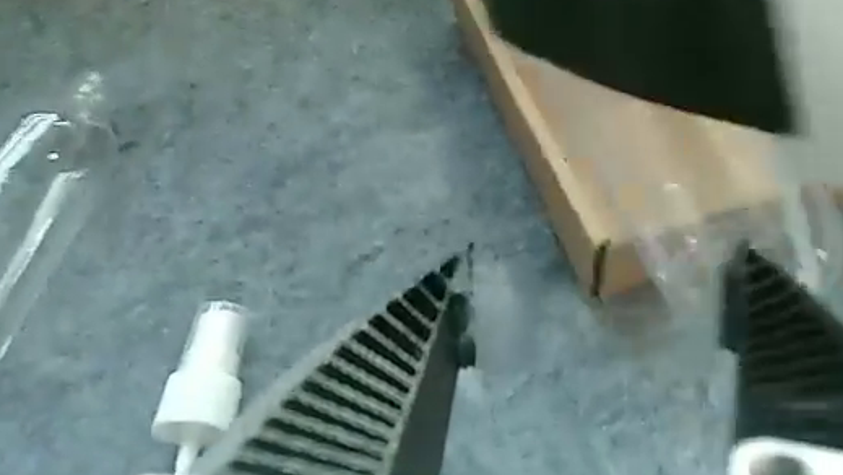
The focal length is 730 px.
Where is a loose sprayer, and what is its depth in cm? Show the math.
Position in the image: (197, 383)
Endpoints: (179, 448), (242, 306)
Apparent span = sqrt((242 - 179)**2 + (448 - 306)**2) = 155 px
Actual span ~ 4.6 cm
Depth = focal length * actual span / apparent span = 730 * 4.6 / 155 = 21.7 cm
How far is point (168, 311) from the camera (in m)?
0.256
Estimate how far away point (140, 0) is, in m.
0.348
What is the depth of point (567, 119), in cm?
29.6
